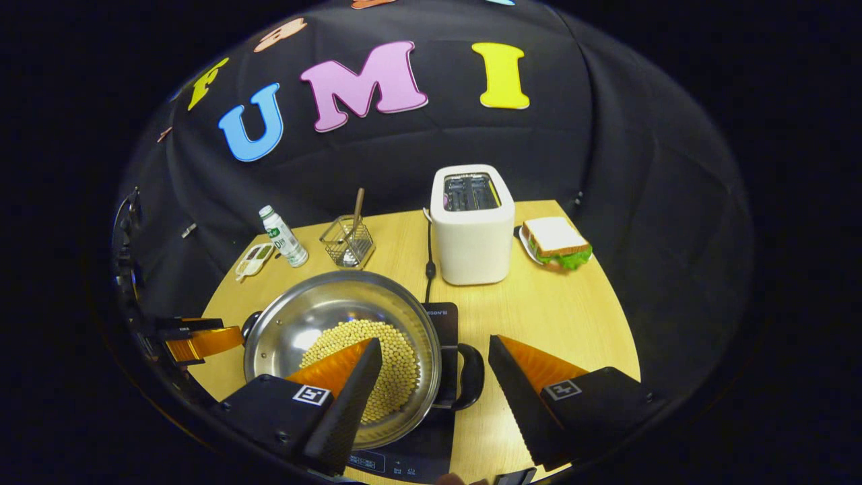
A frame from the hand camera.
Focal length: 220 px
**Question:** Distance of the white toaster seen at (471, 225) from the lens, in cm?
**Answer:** 27.4 centimeters

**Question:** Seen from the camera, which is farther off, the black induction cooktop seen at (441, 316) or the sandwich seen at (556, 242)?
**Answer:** the sandwich

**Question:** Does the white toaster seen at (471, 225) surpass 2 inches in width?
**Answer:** yes

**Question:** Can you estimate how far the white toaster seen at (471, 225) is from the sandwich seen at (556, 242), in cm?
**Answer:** 19.0 centimeters

